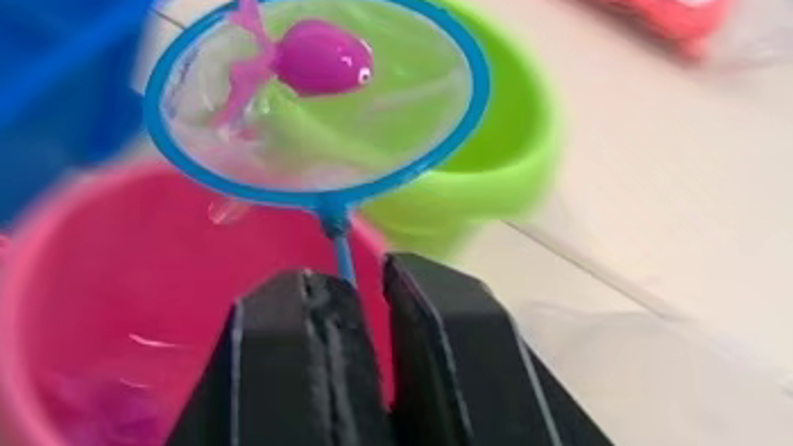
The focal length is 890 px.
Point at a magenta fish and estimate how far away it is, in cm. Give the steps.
Pixel: (318, 59)
Endpoints: (259, 53), (373, 68)
Size in the image = √((373 - 259)² + (68 - 53)²) = 115 px
Real size ≈ 2.5 cm
Depth = focal length · real size / size in the image = 890 · 2.5 / 115 = 19.3 cm
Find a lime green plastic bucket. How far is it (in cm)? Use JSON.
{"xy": [499, 173], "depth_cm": 29.4}
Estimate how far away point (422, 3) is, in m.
0.195
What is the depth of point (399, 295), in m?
0.081
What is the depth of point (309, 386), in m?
0.067
